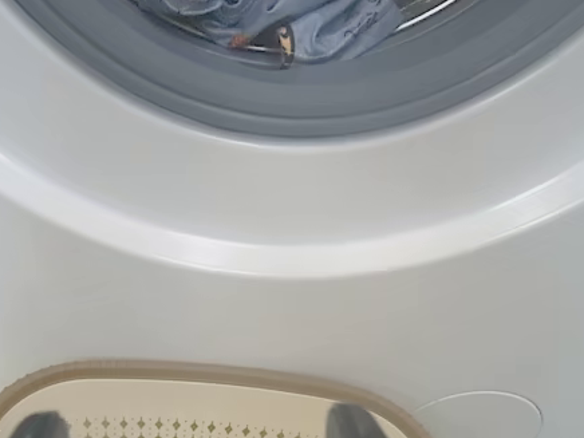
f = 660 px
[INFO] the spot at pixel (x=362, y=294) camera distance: 365 mm
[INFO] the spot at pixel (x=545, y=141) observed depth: 331 mm
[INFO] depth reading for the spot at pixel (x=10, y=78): 288 mm
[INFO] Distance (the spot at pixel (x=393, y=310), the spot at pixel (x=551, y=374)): 121 mm
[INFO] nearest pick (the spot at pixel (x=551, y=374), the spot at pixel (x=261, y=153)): the spot at pixel (x=261, y=153)
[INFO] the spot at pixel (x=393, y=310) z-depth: 374 mm
